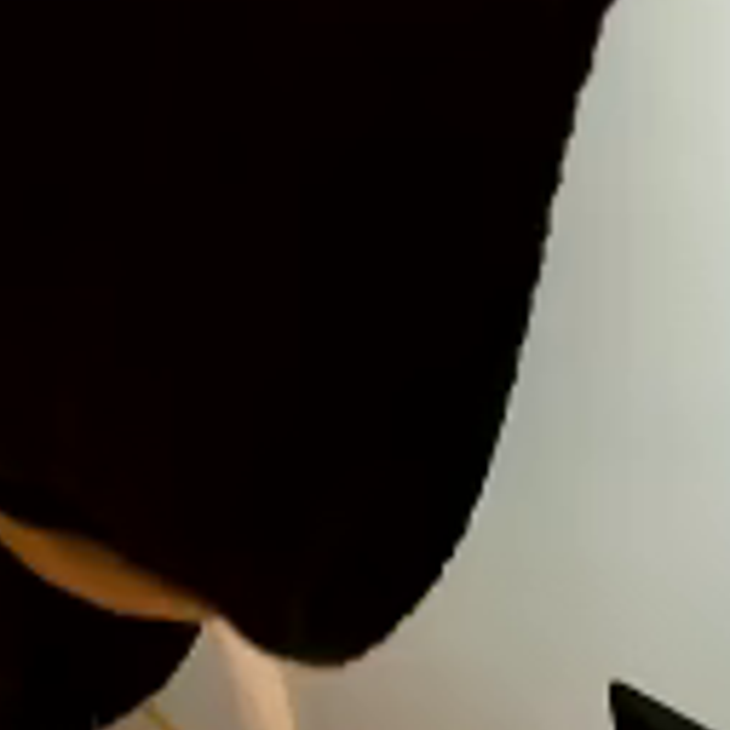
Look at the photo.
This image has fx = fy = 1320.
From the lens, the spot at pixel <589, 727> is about 0.231 m away.
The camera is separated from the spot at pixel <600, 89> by 0.212 m.
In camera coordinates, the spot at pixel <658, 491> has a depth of 0.215 m.
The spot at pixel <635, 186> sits 0.210 m from the camera.
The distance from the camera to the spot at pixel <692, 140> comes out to 0.205 m.
